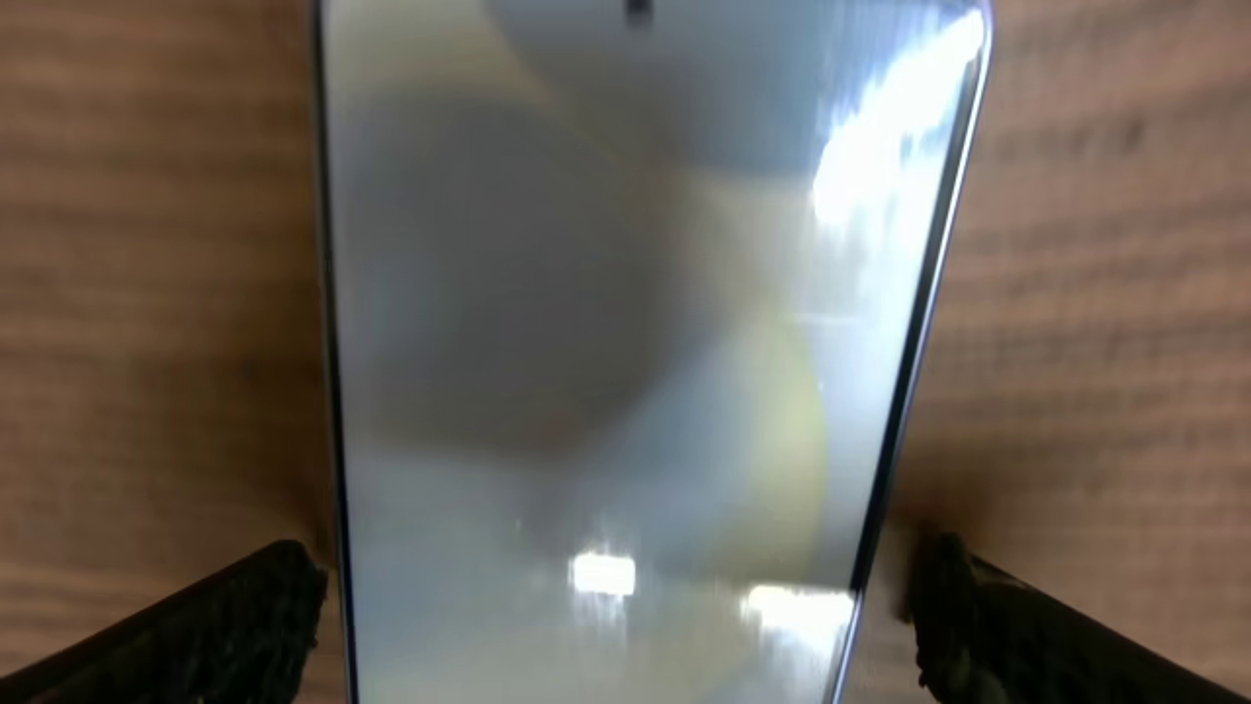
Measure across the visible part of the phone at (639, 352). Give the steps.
Real span ≈ 7.7 cm
Opposite edges: (327, 352), (919, 352)
Span in pixels = 919 - 327 = 592 px
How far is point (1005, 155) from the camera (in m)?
0.078
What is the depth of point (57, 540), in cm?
10.6
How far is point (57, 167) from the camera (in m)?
0.088
